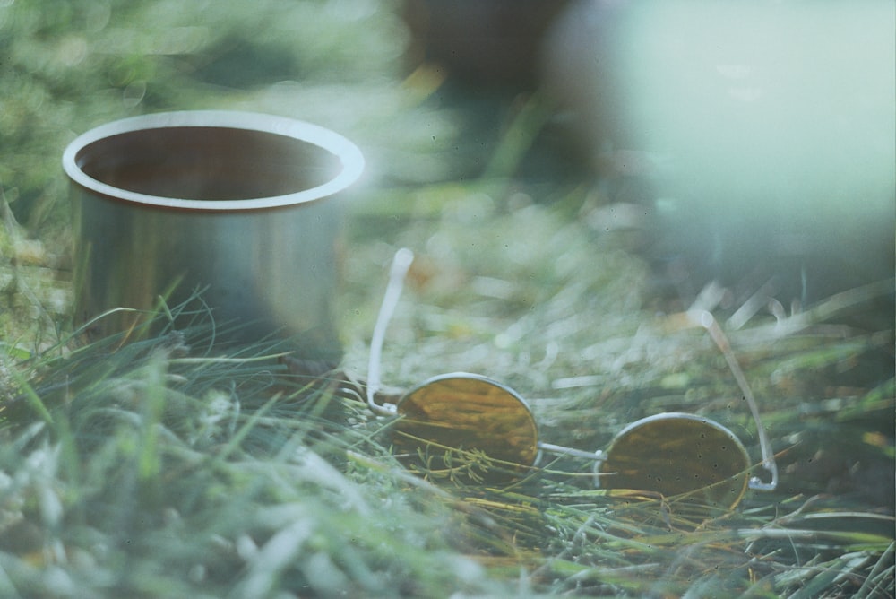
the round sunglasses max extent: 13.0 centimetres.
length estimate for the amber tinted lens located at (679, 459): 4.4 centimetres.
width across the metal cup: 8.3 centimetres.
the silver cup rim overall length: 9.7 centimetres.
